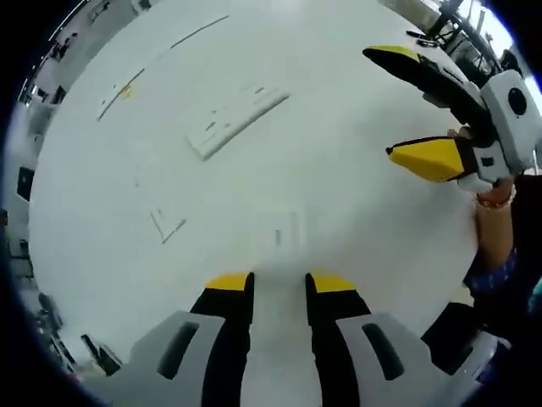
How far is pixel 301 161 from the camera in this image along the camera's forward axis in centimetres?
13.5

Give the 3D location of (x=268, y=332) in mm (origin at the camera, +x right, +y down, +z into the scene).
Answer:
(-8, 108, 120)

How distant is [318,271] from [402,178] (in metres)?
0.110

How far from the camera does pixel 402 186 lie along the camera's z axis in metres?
0.132

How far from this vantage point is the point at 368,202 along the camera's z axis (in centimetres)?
13.1

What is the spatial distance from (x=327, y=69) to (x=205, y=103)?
0.430 ft

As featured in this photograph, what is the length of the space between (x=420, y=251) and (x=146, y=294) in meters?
0.270

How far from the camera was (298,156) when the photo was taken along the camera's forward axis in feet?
0.446

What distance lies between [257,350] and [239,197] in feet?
0.446

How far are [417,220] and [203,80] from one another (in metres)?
0.257

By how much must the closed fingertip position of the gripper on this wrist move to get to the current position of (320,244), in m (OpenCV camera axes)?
(0.034, -0.019, 0.004)

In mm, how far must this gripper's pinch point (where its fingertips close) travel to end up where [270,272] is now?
4

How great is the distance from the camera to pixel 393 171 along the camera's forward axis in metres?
0.133

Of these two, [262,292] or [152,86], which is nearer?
[262,292]

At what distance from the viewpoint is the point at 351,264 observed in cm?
12.5

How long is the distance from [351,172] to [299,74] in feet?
0.368

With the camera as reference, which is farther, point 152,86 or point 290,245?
point 152,86

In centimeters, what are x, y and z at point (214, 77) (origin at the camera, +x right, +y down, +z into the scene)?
(-6.8, -13.3, 14.9)

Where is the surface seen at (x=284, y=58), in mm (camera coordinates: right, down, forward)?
(8, -157, 150)

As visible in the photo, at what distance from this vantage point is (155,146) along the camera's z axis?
14.1 cm

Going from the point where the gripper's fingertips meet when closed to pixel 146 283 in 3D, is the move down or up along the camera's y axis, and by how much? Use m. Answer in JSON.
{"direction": "down", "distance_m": 0.029}

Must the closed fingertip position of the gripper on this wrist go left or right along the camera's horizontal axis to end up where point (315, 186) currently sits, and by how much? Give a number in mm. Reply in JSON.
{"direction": "right", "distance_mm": 31}

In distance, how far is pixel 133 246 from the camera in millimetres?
131

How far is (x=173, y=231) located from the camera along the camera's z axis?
0.131m
